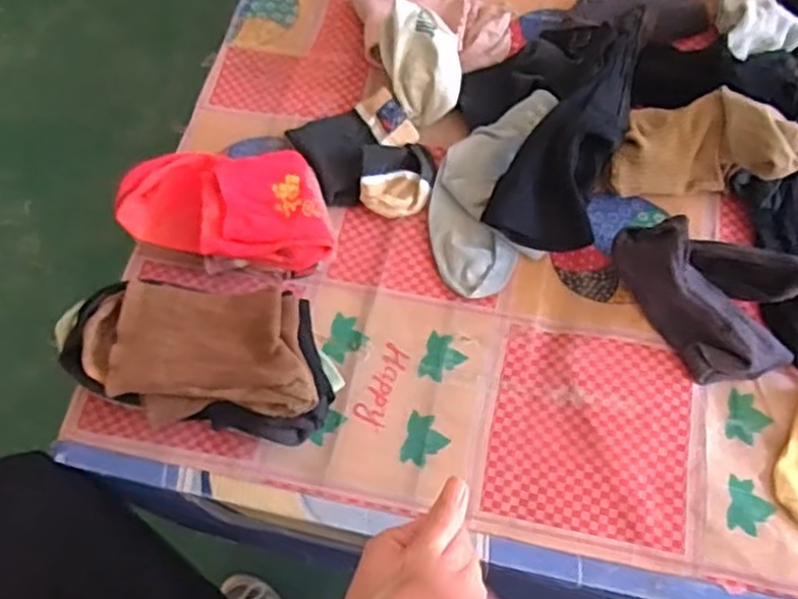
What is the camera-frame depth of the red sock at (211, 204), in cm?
60.8
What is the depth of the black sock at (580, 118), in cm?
62.5
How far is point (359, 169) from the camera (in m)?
0.625
